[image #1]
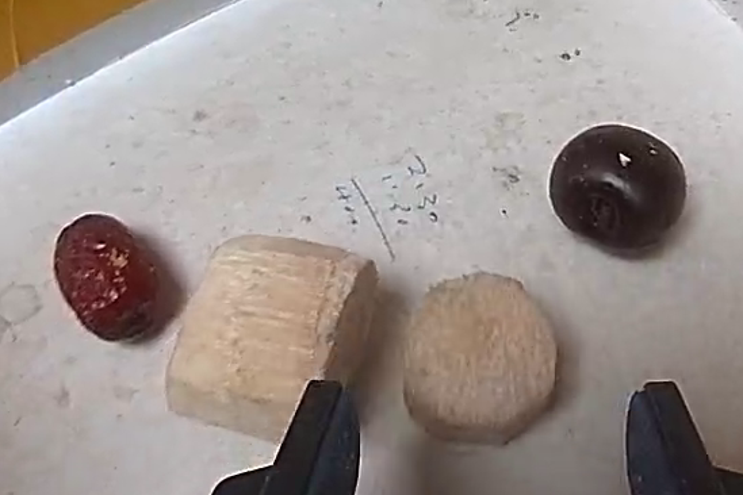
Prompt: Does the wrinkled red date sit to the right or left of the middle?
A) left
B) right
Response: A)

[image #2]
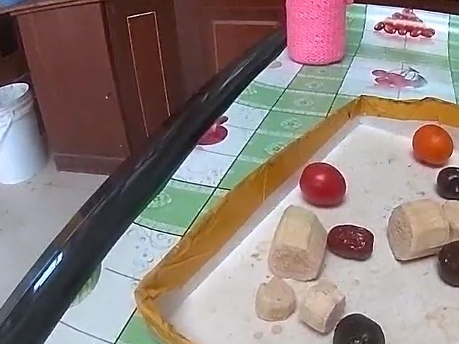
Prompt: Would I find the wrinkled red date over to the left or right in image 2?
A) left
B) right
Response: B)

